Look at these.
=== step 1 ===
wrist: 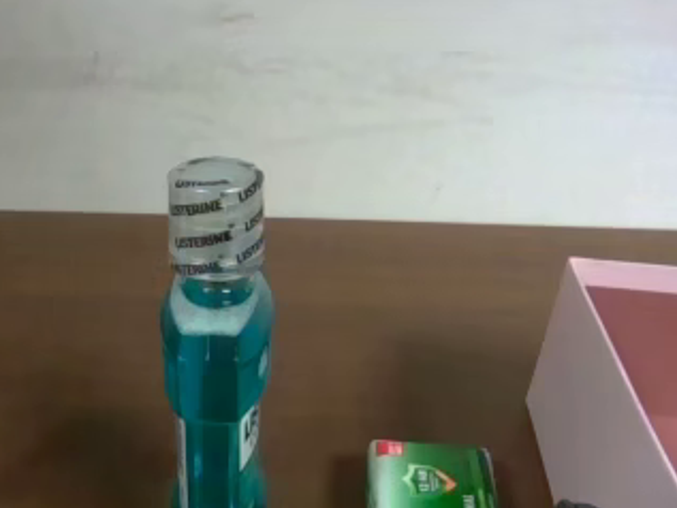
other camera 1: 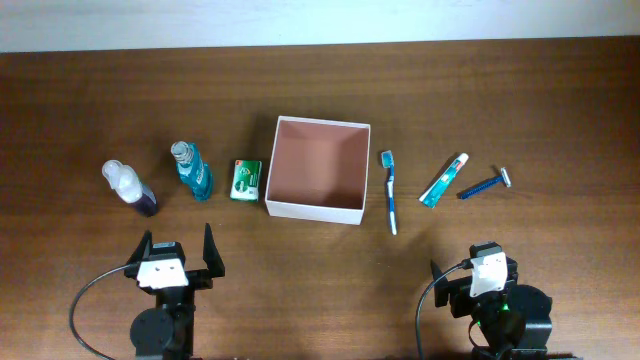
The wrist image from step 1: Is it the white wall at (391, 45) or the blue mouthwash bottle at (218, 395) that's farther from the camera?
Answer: the white wall
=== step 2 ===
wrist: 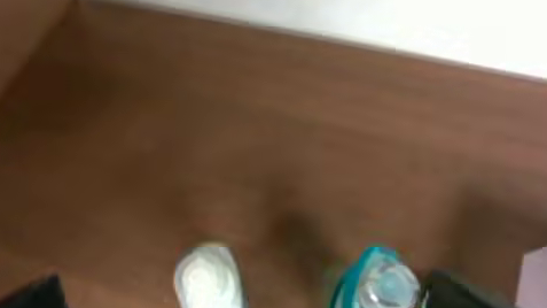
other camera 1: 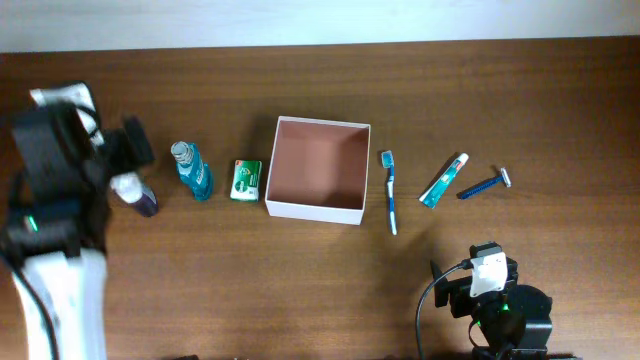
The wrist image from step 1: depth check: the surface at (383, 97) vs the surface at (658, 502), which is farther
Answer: the surface at (383, 97)
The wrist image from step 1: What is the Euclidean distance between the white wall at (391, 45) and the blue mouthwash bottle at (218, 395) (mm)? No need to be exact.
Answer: about 418 mm
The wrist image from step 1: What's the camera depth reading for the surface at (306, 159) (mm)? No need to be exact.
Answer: about 610 mm
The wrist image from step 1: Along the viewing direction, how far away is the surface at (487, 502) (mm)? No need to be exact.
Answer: about 306 mm
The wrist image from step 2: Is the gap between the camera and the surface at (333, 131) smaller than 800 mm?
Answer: yes
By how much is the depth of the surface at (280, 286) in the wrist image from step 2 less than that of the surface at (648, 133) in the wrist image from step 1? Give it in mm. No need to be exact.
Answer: 223 mm
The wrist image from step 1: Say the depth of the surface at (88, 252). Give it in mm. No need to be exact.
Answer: about 541 mm
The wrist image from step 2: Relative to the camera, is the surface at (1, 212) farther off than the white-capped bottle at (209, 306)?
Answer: yes
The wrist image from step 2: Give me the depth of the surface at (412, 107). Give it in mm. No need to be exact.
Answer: about 506 mm
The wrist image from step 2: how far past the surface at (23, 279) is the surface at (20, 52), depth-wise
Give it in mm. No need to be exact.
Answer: about 138 mm
